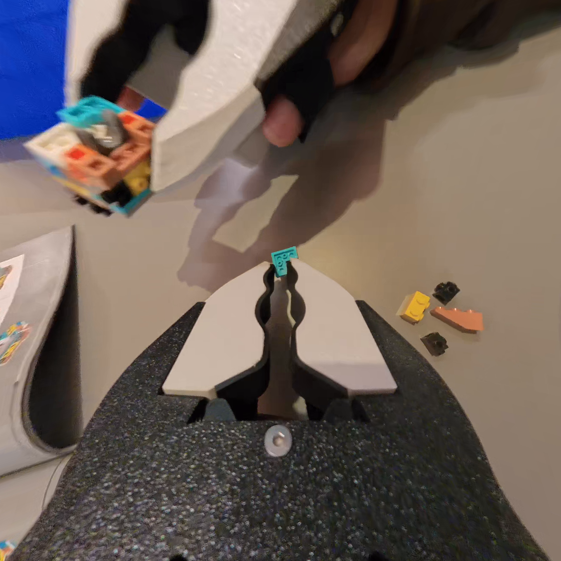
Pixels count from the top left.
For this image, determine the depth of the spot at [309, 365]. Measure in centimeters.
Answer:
about 6.9 cm
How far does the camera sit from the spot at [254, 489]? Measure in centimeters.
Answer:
about 4.3 cm
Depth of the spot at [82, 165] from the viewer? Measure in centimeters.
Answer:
about 7.8 cm
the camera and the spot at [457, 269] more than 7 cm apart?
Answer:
yes
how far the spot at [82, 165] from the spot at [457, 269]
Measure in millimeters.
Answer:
about 193 mm
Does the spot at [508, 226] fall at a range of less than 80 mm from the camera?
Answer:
no
